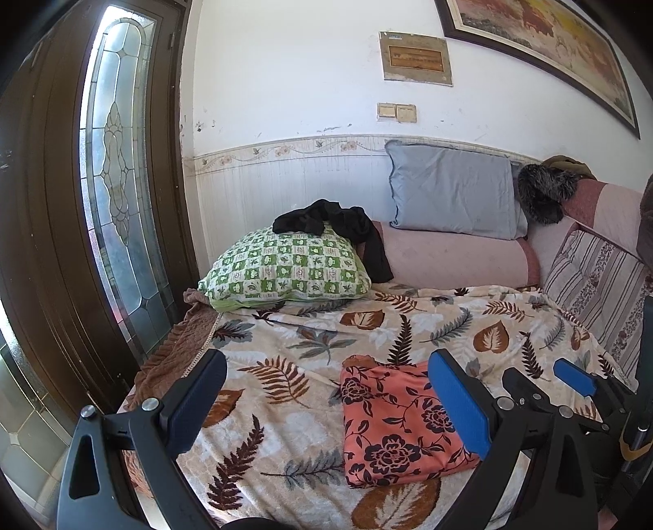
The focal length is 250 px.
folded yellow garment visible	0
leaf-patterned blanket pixel	286,338
measured depth of the surface at 230,262	75.1 centimeters
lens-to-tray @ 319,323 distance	not in the image
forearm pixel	can't see any forearm
pixel of the coral floral garment	392,424
